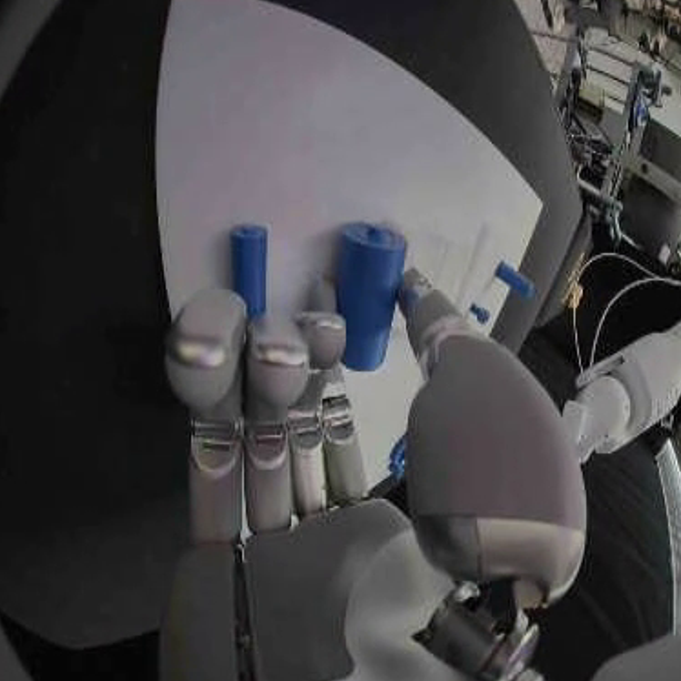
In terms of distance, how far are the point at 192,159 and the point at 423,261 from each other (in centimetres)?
14.5

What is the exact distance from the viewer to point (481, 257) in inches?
8.03

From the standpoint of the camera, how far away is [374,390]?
21.0cm

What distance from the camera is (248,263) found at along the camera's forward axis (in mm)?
89

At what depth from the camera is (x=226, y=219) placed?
0.298 feet

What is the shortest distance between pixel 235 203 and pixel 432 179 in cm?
11.3

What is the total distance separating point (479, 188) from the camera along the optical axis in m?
0.158

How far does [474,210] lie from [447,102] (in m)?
0.076

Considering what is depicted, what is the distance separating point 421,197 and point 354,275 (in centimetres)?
6.5

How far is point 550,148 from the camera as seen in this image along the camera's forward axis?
19.2 cm

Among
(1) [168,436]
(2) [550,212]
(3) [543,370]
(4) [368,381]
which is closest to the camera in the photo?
(1) [168,436]

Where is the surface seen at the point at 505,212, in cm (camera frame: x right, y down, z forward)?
(15.6, -10.4, 19.2)

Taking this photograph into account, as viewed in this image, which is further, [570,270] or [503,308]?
[570,270]

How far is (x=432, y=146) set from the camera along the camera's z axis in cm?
12.2

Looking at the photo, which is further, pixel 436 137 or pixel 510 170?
pixel 510 170

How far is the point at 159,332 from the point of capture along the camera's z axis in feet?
0.315

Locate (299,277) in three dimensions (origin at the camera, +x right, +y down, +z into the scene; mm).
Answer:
(-21, -25, 123)

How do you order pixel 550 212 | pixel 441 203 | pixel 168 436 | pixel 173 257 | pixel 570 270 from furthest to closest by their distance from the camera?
pixel 570 270 → pixel 550 212 → pixel 441 203 → pixel 168 436 → pixel 173 257

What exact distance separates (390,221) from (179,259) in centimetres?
10.9

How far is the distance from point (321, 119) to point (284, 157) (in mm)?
21

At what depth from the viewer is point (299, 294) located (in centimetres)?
12.7

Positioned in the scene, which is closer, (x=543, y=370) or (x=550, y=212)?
(x=550, y=212)

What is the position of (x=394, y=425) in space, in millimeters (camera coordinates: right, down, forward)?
(63, 80, 275)
